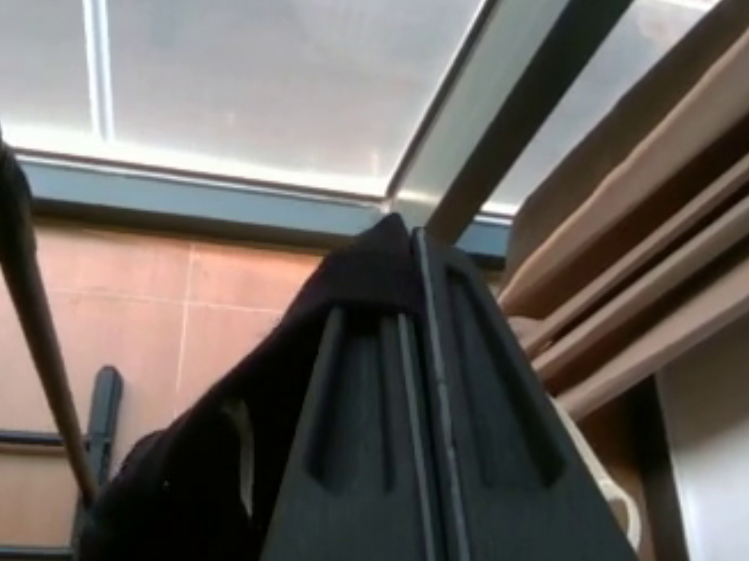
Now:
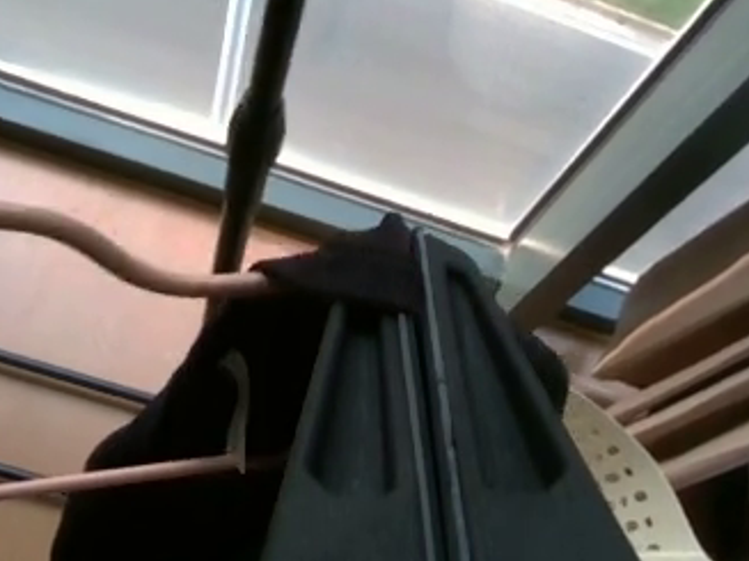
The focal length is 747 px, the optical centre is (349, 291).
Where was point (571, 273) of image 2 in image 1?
[451, 216]
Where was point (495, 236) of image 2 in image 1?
[373, 195]
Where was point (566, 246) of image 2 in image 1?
[441, 189]
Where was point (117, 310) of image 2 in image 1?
out of view
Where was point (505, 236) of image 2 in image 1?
[382, 193]
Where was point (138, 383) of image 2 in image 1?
[26, 424]
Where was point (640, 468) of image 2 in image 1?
hidden
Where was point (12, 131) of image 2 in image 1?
out of view
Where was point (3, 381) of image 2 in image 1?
out of view
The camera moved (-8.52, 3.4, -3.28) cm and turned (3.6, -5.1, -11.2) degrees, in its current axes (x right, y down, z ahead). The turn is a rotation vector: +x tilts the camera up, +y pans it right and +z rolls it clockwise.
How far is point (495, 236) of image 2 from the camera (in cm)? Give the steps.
In image 1: (373, 195)
Lens distortion: small
Corrected for the turn = (373, 195) rotated by (-3.6, 5.1, 11.2) degrees = (453, 255)
Disparity in x = 453 − 495 = -42 px
Pixels from centre = 453 − 349 = 104 px
Depth = (focal length × move right − pixels from centre × move ahead) ÷ disparity = (747 × (-8.52) − 104 × (-3.28)) ÷ (-42) = (-6364.44 − (-341.12)) ÷ (-42) = -6023.32 ÷ (-42) = 143.4 cm
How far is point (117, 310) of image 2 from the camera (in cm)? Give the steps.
In image 1: out of view, so can't triangulate
Depth by eye ≈ 118.0 cm
